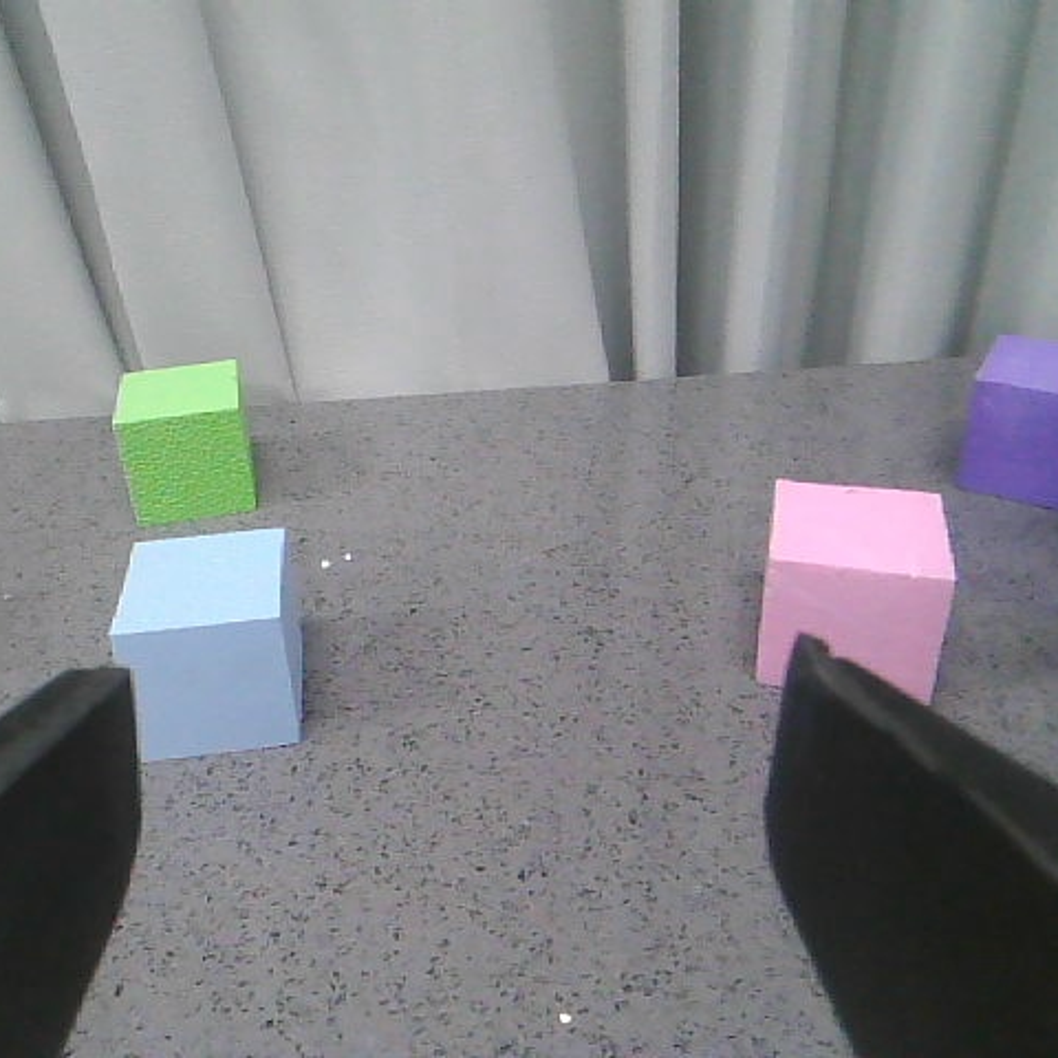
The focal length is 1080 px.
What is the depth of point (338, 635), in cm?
46.9
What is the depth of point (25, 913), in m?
0.082
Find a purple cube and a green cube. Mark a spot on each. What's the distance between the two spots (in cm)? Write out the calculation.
Purple cube: pixel (1048, 397), depth ≈ 49.7 cm
Green cube: pixel (179, 424), depth ≈ 53.2 cm
Gap in the image plane ≈ 40.6 cm
Depth gap = 53.2 − 49.7 = 3.5 cm
Straight-line distance = √(gap in the image plane² + depth gap²) = √(40.6² + 3.5²) = 40.8 cm
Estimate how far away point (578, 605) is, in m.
0.476
